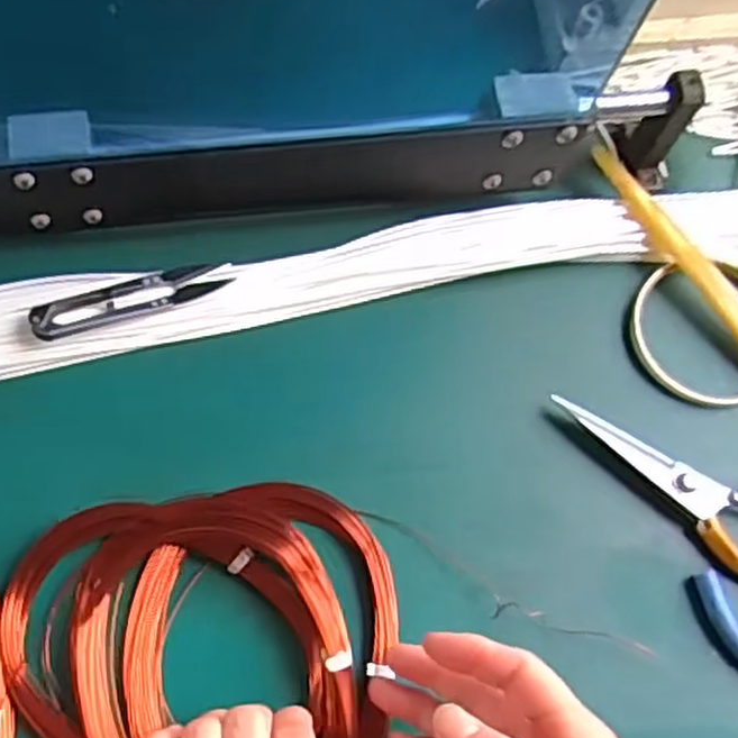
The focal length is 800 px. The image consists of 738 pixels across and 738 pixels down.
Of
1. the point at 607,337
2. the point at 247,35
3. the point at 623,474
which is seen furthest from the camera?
the point at 247,35

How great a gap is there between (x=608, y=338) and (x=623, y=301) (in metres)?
0.022

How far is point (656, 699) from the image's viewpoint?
378mm

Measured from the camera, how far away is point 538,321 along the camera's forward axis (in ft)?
1.455

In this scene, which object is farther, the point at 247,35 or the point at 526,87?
the point at 247,35

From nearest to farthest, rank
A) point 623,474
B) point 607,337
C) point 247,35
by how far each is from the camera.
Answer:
point 623,474
point 607,337
point 247,35

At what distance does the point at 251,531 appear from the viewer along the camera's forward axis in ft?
1.166

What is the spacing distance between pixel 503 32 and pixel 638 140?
100mm

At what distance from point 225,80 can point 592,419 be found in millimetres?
293

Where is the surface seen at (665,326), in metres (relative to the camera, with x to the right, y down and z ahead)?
(0.150, -0.014, 0.459)

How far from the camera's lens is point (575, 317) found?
1.487 ft

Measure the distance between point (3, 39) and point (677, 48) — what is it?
384 mm

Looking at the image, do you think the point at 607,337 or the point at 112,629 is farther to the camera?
the point at 607,337

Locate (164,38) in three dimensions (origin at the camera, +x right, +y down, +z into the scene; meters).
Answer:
(-0.124, -0.184, 0.513)

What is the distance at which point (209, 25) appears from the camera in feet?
1.696

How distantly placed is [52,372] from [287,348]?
0.118 metres

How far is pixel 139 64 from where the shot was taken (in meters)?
0.509

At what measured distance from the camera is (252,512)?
36.2 centimetres

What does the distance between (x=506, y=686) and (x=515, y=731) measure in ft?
0.055

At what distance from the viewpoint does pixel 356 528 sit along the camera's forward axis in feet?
1.227

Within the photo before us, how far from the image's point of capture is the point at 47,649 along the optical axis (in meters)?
0.329

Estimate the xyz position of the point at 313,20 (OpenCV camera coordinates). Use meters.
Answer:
(-0.038, -0.192, 0.525)

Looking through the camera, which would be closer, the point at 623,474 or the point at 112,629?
the point at 112,629
